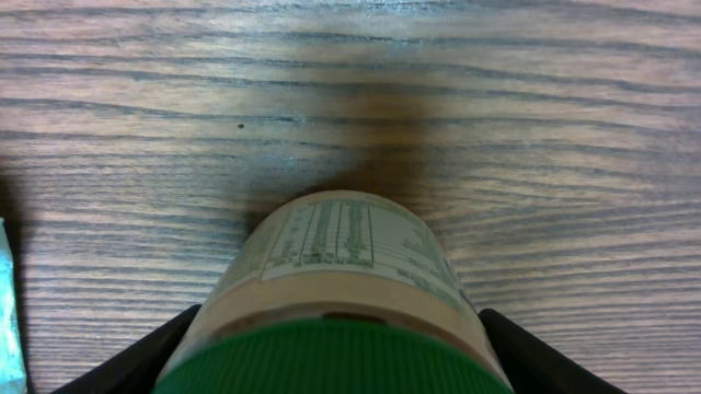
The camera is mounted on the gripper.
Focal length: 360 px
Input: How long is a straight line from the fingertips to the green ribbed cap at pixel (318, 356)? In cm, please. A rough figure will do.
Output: about 5 cm
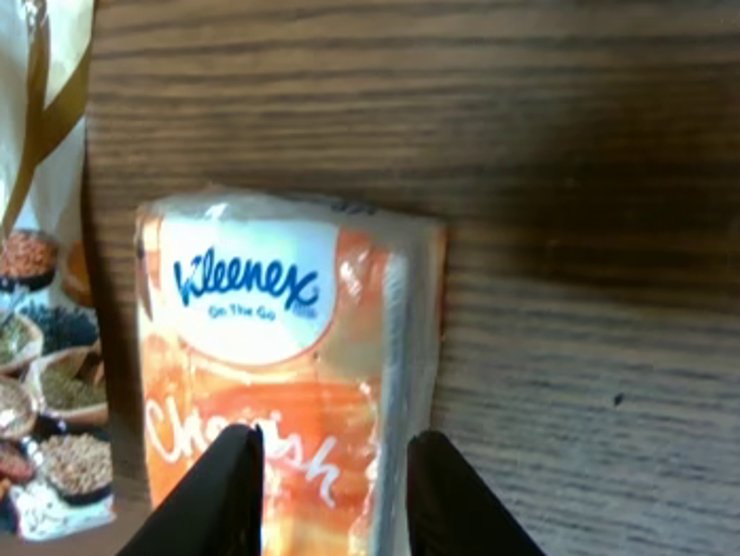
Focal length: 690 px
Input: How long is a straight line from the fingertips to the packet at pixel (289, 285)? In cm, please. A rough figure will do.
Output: about 3 cm
